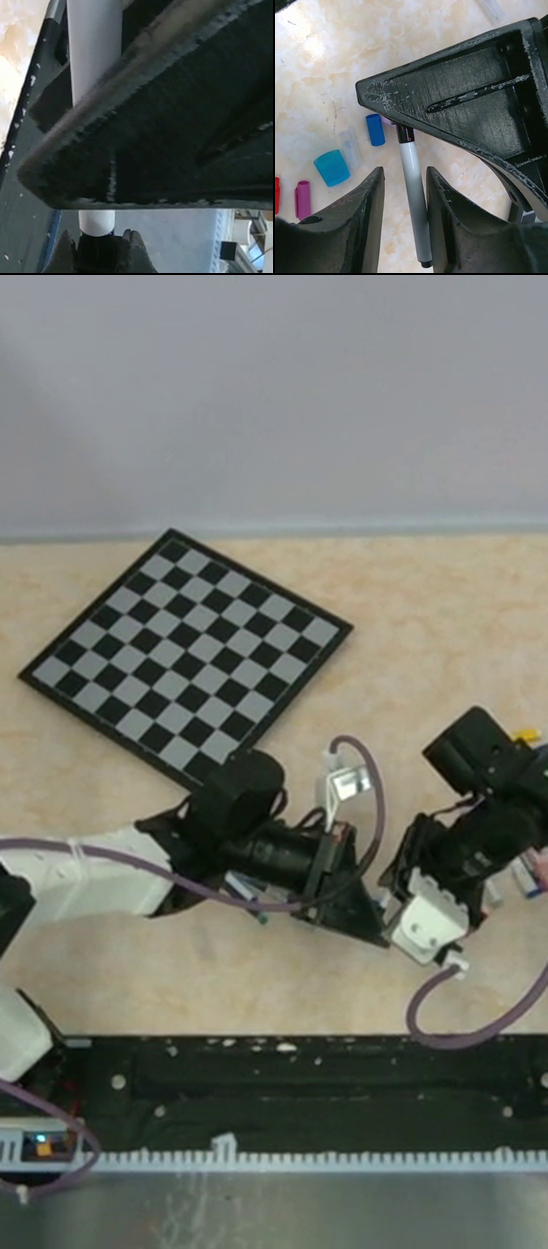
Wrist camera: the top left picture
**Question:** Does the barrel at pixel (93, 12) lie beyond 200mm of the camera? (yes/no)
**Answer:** no

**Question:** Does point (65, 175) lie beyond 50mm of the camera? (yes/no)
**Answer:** yes

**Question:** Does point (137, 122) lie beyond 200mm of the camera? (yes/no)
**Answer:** no

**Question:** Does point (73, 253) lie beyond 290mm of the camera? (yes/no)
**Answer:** no

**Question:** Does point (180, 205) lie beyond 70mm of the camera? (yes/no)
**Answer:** yes

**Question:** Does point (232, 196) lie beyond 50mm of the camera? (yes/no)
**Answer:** yes

